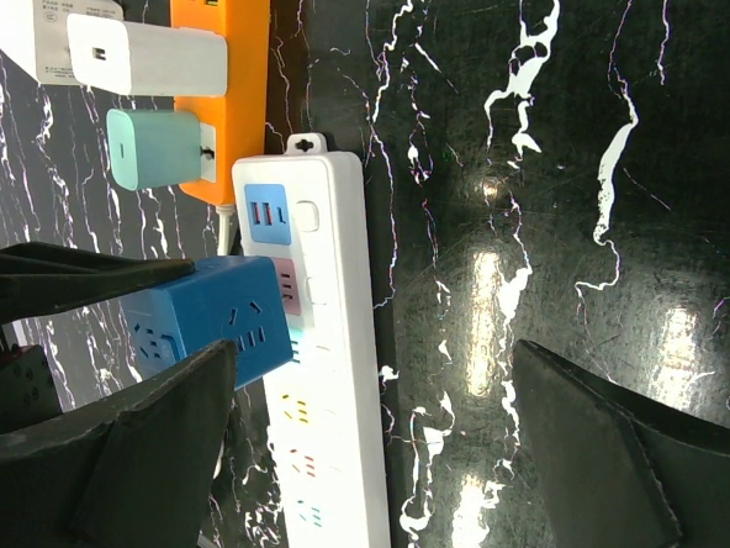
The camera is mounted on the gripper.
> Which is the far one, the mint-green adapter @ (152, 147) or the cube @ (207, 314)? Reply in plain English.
Comparing how far the mint-green adapter @ (152, 147) and the cube @ (207, 314) are from the camera, the farther is the mint-green adapter.
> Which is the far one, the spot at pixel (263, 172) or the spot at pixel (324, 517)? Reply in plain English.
Comparing how far the spot at pixel (263, 172) and the spot at pixel (324, 517) are from the camera, the farther is the spot at pixel (324, 517).
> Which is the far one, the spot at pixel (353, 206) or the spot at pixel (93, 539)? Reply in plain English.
Comparing how far the spot at pixel (353, 206) and the spot at pixel (93, 539) are from the camera, the farther is the spot at pixel (353, 206).
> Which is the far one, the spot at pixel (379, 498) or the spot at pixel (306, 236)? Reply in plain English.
Comparing how far the spot at pixel (379, 498) and the spot at pixel (306, 236) are from the camera, the farther is the spot at pixel (379, 498).
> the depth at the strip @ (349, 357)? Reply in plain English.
The camera sees the strip @ (349, 357) at a depth of 26.7cm.
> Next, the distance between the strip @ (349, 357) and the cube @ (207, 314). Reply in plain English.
The strip @ (349, 357) and the cube @ (207, 314) are 8.2cm apart.
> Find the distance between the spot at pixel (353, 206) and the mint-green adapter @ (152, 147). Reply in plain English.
In the real scene, the spot at pixel (353, 206) and the mint-green adapter @ (152, 147) are separated by 11.8cm, point to point.
